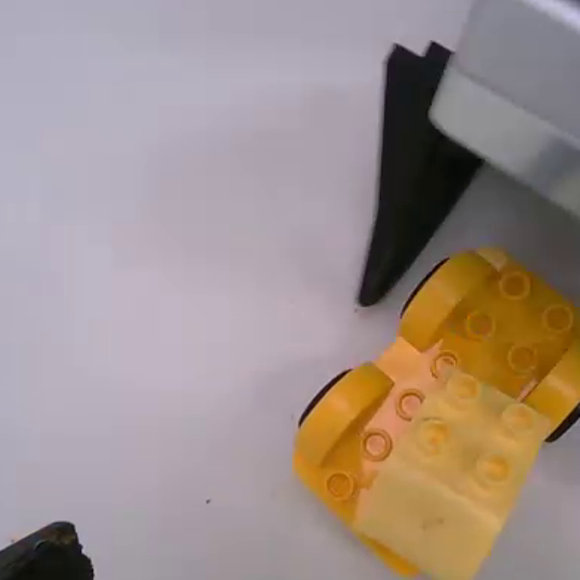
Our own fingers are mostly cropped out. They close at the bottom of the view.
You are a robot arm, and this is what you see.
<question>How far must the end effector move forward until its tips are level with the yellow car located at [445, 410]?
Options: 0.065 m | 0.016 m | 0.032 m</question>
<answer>0.065 m</answer>
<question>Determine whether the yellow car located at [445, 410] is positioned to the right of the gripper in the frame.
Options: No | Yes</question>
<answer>Yes</answer>
